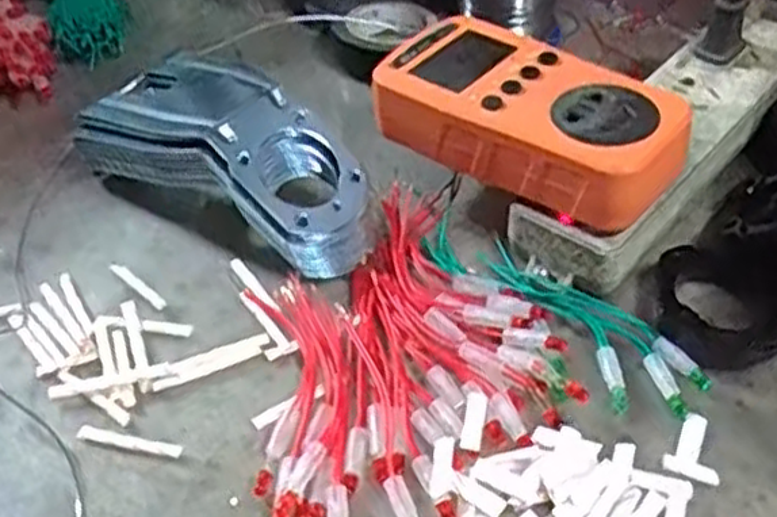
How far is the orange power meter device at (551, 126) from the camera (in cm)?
37.1
